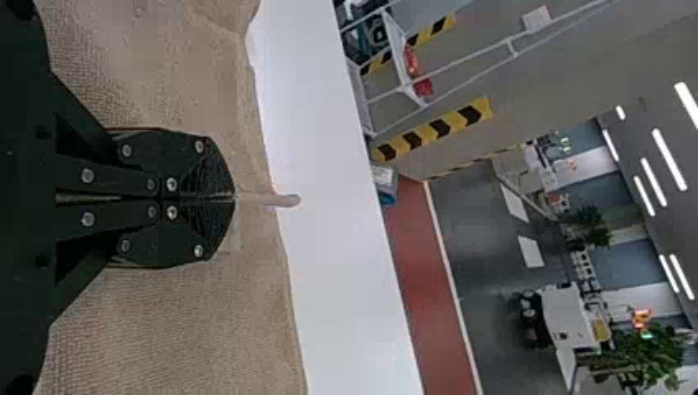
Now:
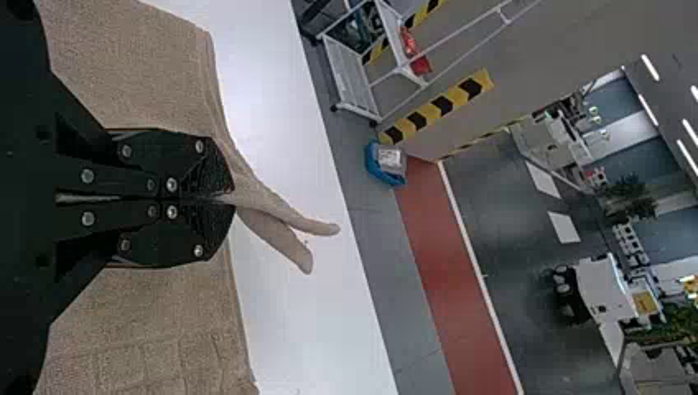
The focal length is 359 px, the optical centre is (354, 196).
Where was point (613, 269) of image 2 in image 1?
[576, 298]
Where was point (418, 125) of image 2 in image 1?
[413, 145]
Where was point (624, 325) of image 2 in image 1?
[578, 349]
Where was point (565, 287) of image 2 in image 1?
[531, 312]
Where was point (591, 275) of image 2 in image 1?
[556, 302]
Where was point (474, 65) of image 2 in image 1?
[477, 92]
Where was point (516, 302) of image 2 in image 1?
[486, 326]
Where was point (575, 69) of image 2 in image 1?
[570, 108]
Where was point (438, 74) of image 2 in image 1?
[439, 97]
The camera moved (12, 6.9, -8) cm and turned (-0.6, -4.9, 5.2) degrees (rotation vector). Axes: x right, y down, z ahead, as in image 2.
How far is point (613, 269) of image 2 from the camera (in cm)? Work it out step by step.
Same point in image 1: (576, 298)
Lens distortion: small
With the camera's turn undone = (576, 298) rotated by (0.6, 4.9, -5.2) degrees = (629, 277)
Shift in x = 629 − 613 = 16 px
Pixels from centre = 629 − 354 = 275 px
Depth = (focal length × move right − pixels from centre × move ahead) / shift = (359 × 12 − 275 × (-8)) / 16 = (4308 − (-2200)) / 16 = 6508 / 16 = 406.8 cm
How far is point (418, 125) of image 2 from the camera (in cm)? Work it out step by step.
Same point in image 1: (413, 145)
Lens distortion: small
With the camera's turn undone = (413, 145) rotated by (0.6, 4.9, -5.2) degrees = (440, 134)
Shift in x = 440 − 418 = 22 px
Pixels from centre = 440 − 354 = 86 px
Depth = (focal length × move right − pixels from centre × move ahead) / shift = (359 × 12 − 86 × (-8)) / 22 = (4308 − (-688)) / 22 = 4996 / 22 = 227.1 cm
